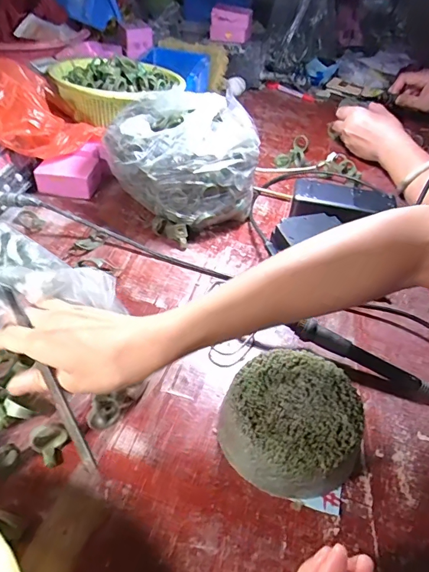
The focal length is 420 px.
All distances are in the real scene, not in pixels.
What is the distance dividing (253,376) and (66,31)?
729mm

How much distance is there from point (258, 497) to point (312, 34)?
999 mm

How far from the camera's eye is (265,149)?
718 mm

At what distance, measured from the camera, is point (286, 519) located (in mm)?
299

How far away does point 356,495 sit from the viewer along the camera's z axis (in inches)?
12.34

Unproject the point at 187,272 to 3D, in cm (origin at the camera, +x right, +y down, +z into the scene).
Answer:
(-3.2, -1.6, 48.3)

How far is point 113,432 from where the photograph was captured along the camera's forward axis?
33.8 centimetres

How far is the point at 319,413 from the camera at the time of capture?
0.312m

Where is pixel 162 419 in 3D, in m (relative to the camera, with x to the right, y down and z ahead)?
(-0.043, 0.110, 0.348)

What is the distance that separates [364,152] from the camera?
0.684 m

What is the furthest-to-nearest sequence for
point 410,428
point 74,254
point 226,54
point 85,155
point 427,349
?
point 226,54 > point 85,155 > point 74,254 > point 427,349 > point 410,428

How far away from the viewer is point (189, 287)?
465mm

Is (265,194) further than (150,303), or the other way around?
(265,194)

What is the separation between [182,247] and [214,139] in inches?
5.56

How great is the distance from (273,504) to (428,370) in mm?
207

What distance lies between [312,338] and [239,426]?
0.126 metres

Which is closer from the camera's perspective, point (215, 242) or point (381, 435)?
point (381, 435)

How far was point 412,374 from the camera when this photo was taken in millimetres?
397

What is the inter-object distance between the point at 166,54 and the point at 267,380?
733 mm

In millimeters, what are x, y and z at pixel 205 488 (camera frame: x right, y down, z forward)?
(-7, 150, 311)

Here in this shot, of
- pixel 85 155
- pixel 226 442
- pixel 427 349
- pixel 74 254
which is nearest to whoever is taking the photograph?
pixel 226 442

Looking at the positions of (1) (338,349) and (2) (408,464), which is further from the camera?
(1) (338,349)

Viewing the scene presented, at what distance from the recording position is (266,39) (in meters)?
0.971
